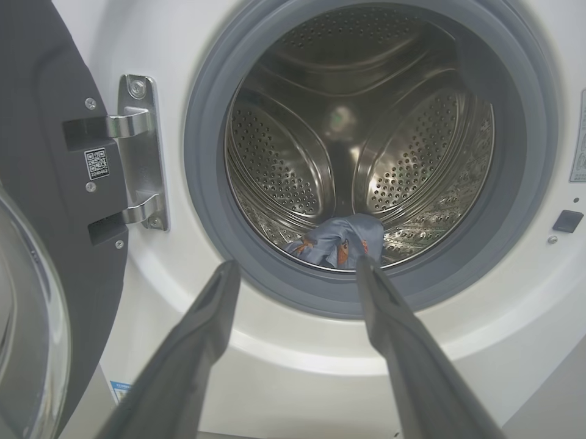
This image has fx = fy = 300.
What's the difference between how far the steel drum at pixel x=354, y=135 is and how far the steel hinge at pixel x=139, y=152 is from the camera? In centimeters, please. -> Approximately 30.2 cm
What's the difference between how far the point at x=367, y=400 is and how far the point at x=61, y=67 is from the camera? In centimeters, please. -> Approximately 22.0 cm
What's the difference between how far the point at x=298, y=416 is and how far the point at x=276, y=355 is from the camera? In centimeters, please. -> Approximately 6.5 cm
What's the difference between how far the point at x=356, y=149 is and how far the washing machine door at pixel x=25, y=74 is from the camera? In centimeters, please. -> Approximately 41.1 cm
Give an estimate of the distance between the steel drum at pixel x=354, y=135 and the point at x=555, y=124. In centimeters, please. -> Approximately 35.1 cm
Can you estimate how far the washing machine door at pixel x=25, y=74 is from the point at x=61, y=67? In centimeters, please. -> Approximately 2.3 cm
